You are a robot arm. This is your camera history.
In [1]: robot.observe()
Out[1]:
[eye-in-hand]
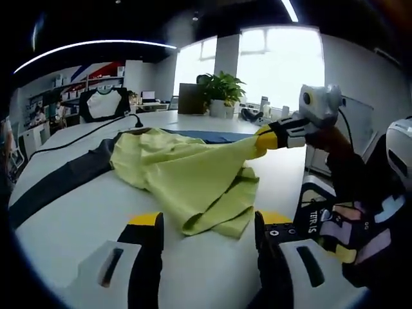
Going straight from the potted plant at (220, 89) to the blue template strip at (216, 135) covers 60.6 cm.
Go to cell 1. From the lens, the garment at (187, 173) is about 19.1 cm away.
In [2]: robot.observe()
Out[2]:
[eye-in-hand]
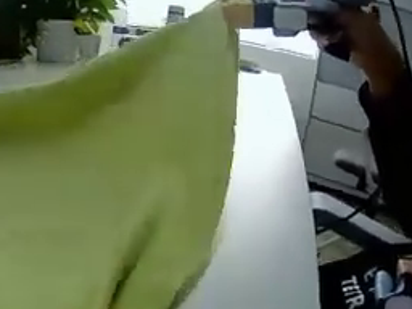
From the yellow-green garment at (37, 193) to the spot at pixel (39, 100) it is 8.3 cm.
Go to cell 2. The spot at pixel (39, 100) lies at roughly 21.9 cm from the camera.
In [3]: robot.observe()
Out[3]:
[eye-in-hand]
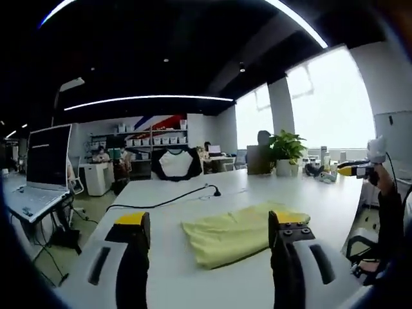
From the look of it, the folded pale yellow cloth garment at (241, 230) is 32.5 cm from the camera.
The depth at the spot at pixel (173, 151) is 128.2 cm.
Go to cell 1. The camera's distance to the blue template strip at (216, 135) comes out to 45.0 cm.
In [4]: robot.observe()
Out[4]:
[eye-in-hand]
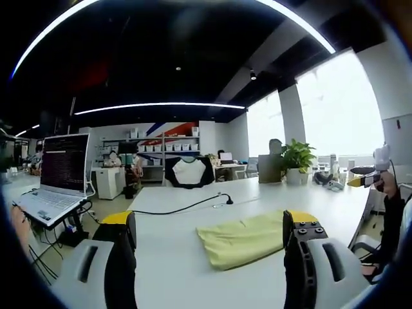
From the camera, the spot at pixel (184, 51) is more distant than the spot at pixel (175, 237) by 162.5 cm.
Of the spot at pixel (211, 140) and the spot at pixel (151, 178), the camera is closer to the spot at pixel (151, 178).
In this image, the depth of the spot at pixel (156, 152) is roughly 499.3 cm.
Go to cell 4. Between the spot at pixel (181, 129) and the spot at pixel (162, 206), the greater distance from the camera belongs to the spot at pixel (181, 129).
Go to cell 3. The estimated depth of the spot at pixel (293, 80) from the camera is 221.1 cm.
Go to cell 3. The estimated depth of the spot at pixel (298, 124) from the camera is 231.0 cm.
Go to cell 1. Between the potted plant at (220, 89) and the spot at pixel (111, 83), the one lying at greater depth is the spot at pixel (111, 83).
